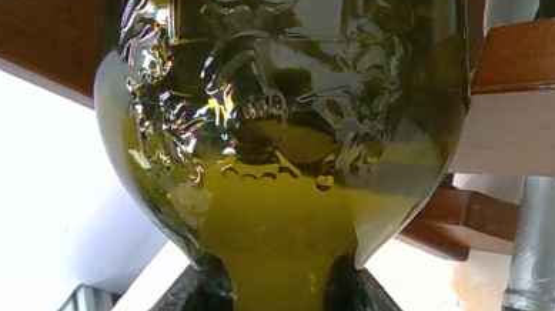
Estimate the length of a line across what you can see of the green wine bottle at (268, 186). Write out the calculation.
Physical size ≈ 5.7 cm
Opposite edges: (124, 186), (435, 186)
Apparent size = 435 - 124 = 311 px
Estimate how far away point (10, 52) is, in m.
0.144
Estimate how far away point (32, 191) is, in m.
0.461
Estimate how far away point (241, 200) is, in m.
0.102
